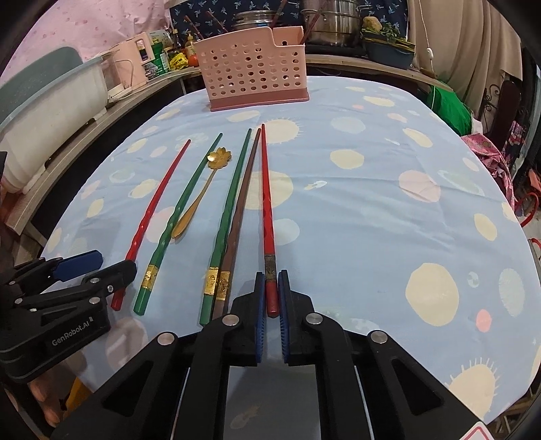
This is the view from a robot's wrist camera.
Prompt: So how far away from us is the spot at (370,342) in this picture? (Unit: cm) A rough figure will do.
Response: 6

Prompt: Calculate the distance from the spot at (143,149) to the spot at (325,53). (Unit: cm) A rough figure will do.
Response: 86

Prompt: Estimate how far from the lens the spot at (143,149) is. (Unit: cm) A rough figure will do.
Response: 28

